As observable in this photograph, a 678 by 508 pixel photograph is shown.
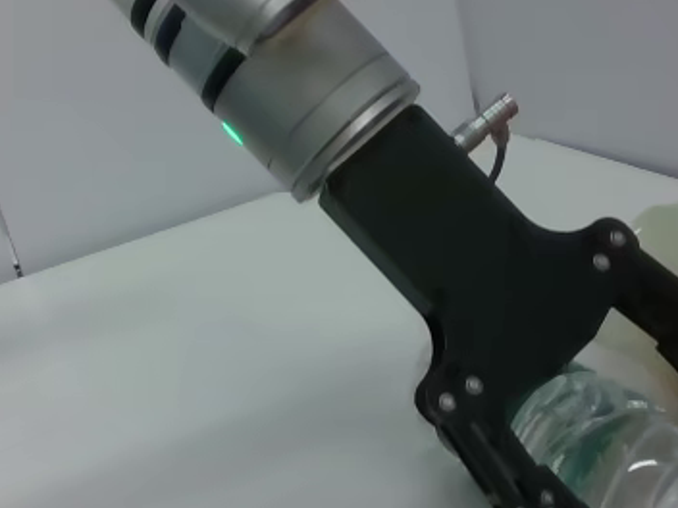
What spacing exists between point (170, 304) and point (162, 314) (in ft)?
0.055

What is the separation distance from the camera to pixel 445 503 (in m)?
0.483

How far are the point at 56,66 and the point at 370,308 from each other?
1.097 feet

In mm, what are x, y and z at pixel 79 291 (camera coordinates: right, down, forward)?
(-182, 26, 819)

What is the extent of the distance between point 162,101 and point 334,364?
0.350 meters

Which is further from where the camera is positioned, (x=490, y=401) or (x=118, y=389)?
(x=118, y=389)

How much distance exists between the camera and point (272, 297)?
73.5cm

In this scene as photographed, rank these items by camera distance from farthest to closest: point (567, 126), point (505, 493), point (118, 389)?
1. point (567, 126)
2. point (118, 389)
3. point (505, 493)

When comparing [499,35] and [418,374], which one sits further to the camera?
[499,35]

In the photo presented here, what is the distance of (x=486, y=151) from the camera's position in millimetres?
930

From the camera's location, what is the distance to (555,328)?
377 mm

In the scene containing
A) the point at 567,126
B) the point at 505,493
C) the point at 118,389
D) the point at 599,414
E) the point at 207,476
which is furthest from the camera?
the point at 567,126

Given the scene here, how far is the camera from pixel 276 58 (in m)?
0.378

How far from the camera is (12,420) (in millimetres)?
645

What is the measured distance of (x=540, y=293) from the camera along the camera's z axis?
37.7cm

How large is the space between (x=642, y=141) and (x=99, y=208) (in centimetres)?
40.8

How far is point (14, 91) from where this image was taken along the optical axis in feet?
2.809

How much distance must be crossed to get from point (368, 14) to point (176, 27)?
57.8 cm

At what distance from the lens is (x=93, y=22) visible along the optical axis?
2.832 ft

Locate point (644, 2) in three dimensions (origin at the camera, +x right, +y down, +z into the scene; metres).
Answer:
(0.197, -0.162, 0.758)

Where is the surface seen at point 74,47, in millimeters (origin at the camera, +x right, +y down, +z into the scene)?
(-195, -153, 863)

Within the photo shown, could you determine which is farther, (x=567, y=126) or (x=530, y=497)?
(x=567, y=126)

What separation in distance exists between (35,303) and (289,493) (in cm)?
36.3
